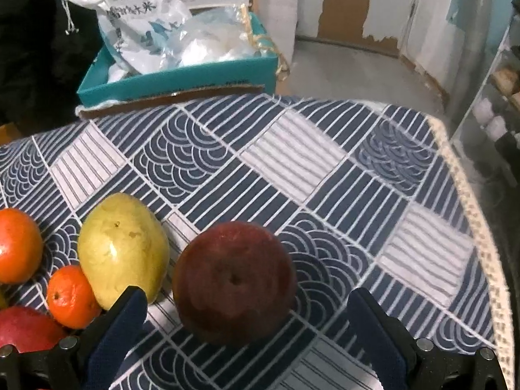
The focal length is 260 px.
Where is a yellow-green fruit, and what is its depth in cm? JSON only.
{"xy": [123, 242], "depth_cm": 13.2}
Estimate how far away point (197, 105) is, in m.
0.228
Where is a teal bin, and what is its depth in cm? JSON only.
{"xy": [254, 71], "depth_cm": 36.3}
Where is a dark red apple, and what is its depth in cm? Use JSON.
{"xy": [233, 278], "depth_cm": 12.1}
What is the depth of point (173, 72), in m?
0.339
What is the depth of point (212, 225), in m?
0.199
